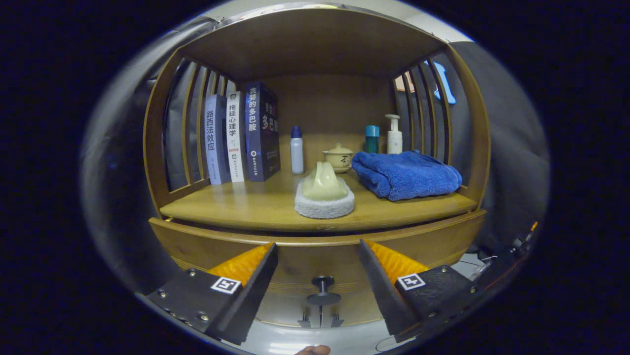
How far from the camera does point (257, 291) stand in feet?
0.240

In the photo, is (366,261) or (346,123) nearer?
(366,261)

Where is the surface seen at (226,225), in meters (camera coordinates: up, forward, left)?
(-0.056, 0.164, 0.110)

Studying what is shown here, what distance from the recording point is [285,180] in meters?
0.351

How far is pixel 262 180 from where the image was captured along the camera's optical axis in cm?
34.5

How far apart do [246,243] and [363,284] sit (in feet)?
0.466

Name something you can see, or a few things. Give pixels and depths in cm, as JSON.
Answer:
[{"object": "folded blue towel", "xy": [406, 173], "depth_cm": 20.2}, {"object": "lidded cup", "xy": [339, 157], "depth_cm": 38.2}]

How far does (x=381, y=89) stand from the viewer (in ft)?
1.389

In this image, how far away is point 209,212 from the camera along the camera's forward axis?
18.2 cm

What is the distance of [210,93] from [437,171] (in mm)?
531

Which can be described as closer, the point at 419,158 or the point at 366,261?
the point at 366,261

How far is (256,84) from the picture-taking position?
28.3 cm

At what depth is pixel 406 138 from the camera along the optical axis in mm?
406

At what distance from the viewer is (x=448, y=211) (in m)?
0.166

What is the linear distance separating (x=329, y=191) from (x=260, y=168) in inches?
8.66

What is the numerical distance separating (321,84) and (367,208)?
0.467 m

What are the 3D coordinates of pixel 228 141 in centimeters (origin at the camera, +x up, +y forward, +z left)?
(11.4, 31.9, 21.1)

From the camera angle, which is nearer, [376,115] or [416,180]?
[416,180]
